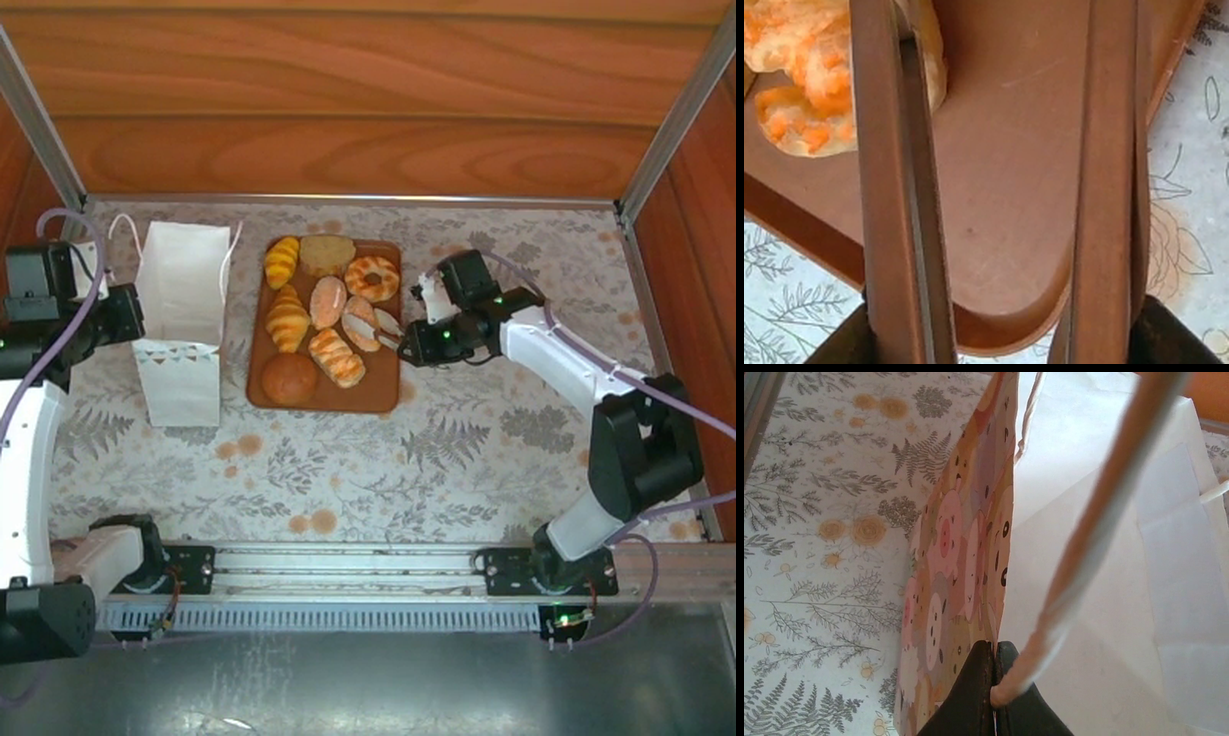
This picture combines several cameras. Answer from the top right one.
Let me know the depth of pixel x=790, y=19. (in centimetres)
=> 17.5 centimetres
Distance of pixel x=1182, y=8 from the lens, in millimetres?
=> 172 millimetres
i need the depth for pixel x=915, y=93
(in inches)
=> 3.8 inches
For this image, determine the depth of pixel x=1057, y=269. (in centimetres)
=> 20.2 centimetres
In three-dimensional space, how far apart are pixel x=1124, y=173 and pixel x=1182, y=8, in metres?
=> 0.110 metres
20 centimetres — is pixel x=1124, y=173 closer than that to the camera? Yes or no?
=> yes
